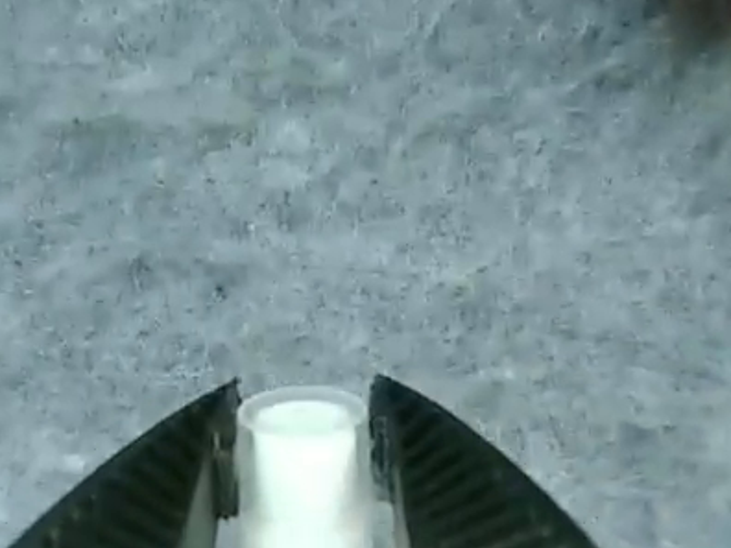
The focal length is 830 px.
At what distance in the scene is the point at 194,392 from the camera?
0.157 meters

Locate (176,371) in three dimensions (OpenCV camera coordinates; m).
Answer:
(-0.036, 0.019, 0.156)

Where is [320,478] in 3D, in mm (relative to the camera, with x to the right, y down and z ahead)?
(-6, 29, 119)

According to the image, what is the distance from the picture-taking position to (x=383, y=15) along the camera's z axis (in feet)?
0.481

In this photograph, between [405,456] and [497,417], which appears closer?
[405,456]

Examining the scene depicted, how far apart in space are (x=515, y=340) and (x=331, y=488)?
52mm

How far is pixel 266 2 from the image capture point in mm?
146

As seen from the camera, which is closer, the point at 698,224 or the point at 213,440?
the point at 213,440

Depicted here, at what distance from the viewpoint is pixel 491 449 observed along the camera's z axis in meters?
0.113

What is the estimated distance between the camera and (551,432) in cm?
15.8

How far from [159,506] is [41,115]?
0.266ft

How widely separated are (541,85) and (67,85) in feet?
0.276

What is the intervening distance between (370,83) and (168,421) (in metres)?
0.068

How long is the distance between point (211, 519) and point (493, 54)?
9.1 cm

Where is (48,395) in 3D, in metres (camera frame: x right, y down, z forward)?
(-0.061, 0.024, 0.157)

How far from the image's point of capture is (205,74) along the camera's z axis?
5.82 inches

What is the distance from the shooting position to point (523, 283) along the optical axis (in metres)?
0.154

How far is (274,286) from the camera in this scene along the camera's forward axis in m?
0.154

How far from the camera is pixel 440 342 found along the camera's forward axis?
156mm

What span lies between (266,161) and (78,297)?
0.145ft

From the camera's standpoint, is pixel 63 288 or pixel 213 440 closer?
pixel 213 440
